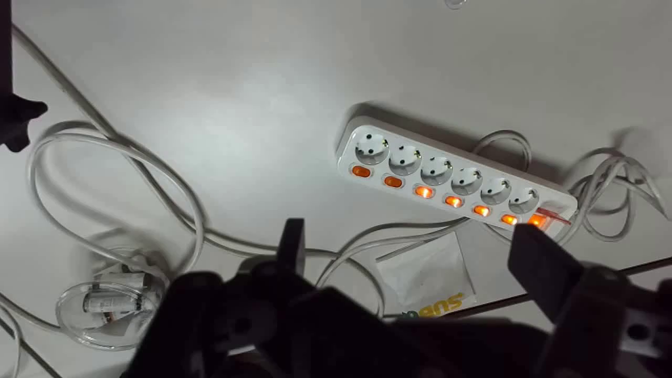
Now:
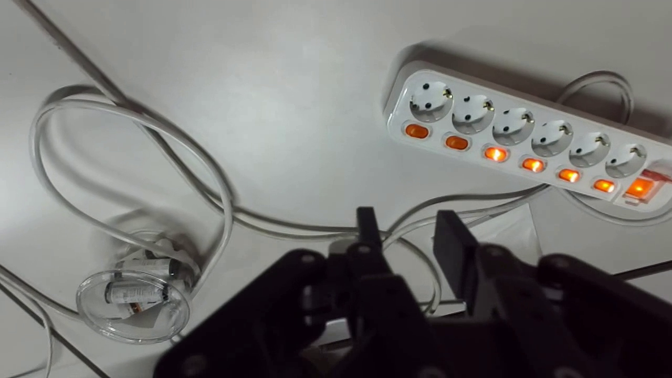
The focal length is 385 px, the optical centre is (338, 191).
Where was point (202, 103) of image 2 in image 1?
[183, 140]
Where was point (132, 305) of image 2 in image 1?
[106, 315]
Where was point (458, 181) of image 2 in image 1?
[397, 212]
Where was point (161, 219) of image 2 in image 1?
[138, 237]
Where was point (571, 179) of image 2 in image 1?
[483, 214]
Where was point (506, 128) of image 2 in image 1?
[432, 171]
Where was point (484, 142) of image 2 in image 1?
[415, 182]
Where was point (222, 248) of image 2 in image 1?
[192, 264]
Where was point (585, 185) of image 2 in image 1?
[494, 218]
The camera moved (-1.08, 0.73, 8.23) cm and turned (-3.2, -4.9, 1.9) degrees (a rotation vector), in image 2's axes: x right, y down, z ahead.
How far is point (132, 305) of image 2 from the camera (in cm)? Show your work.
In image 1: (106, 315)
Lens distortion: small
With the camera's turn undone = (106, 315) rotated by (3.2, 4.9, -1.9) degrees = (156, 293)
Parallax in x = 156 - 132 = 24 px
Pixels from centre = 156 - 338 = -182 px
Depth = (focal length * move right - pixels from centre * move ahead) / parallax = (385 * (-1.08) - (-182) * 8.23) / 24 = (-415.8 - (-1497.86)) / 24 = 1082.06 / 24 = 45.1 cm
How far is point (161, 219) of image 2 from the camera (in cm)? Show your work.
In image 1: (138, 237)
Lens distortion: small
With the camera's turn undone = (138, 237) rotated by (3.2, 4.9, -1.9) degrees = (180, 220)
Parallax in x = 180 - 161 = 19 px
Pixels from centre = 180 - 338 = -158 px
Depth = (focal length * move right - pixels from centre * move ahead) / parallax = (385 * (-1.08) - (-158) * 8.23) / 19 = (-415.8 - (-1300.34)) / 19 = 884.54 / 19 = 46.6 cm
